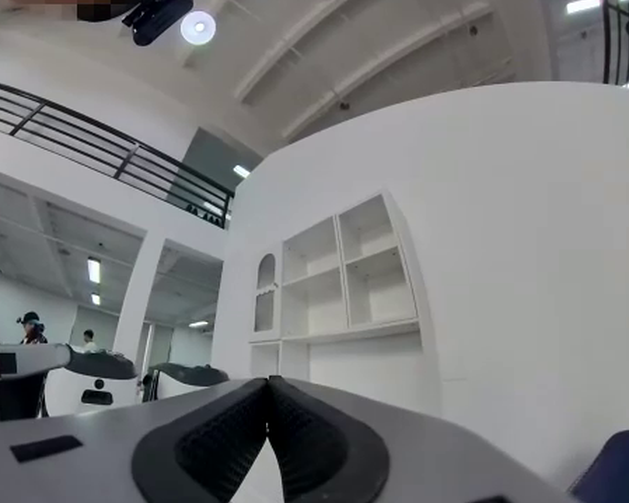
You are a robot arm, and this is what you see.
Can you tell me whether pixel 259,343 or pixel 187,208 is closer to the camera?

pixel 259,343

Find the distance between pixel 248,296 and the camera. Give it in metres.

roughly 1.8 metres

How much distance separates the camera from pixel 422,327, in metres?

roughly 0.7 metres

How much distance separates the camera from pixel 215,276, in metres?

roughly 3.3 metres

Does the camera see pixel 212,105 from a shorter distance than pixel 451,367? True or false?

false

